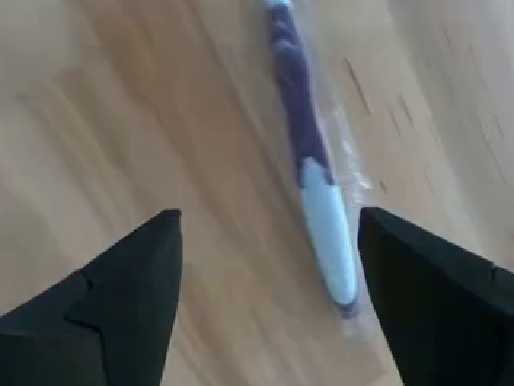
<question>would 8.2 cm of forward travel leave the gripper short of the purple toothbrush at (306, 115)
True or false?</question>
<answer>False</answer>
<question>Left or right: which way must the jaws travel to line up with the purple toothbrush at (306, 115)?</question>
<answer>Should be right.</answer>
